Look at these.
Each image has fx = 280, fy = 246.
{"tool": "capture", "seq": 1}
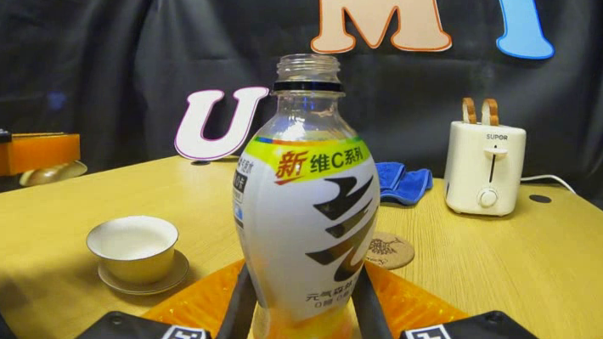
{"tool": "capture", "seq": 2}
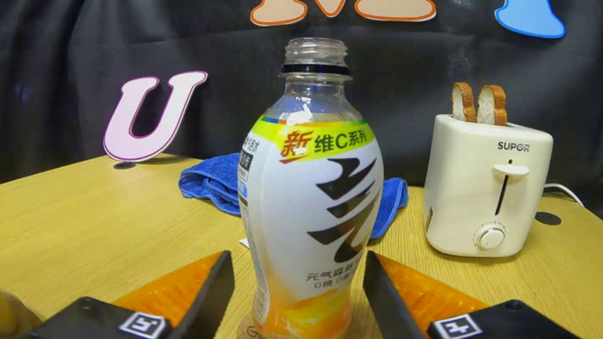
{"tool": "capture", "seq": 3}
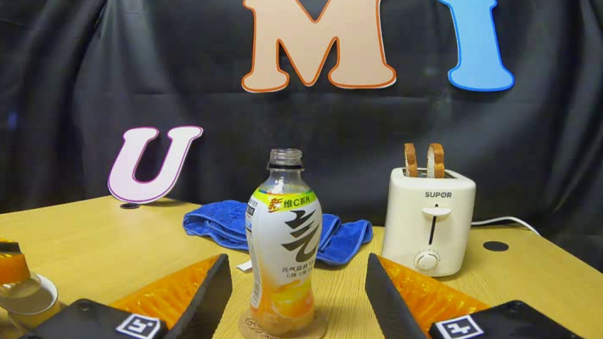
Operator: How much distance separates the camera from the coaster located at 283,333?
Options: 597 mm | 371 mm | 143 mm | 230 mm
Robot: 230 mm
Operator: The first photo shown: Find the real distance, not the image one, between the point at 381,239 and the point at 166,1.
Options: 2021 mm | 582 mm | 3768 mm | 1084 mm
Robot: 1084 mm
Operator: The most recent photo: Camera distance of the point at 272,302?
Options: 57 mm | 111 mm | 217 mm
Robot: 217 mm
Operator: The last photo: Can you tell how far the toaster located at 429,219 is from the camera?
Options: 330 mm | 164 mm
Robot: 330 mm
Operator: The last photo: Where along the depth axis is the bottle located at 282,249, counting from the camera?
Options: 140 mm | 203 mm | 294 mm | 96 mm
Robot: 203 mm
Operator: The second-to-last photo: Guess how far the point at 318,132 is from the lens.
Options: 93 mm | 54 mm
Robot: 93 mm
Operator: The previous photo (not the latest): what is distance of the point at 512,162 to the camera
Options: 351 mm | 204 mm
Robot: 204 mm
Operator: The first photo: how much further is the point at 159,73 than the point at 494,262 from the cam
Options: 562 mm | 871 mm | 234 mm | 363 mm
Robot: 562 mm
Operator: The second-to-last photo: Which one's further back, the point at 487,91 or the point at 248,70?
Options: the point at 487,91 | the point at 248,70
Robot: the point at 248,70
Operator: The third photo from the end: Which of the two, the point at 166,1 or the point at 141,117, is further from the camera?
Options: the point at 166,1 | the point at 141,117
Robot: the point at 141,117
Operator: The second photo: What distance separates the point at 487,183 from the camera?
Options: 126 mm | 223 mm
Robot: 223 mm
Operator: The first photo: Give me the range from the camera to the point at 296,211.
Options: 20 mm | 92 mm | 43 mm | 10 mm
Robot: 92 mm
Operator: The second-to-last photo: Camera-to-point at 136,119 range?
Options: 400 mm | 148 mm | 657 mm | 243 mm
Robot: 657 mm
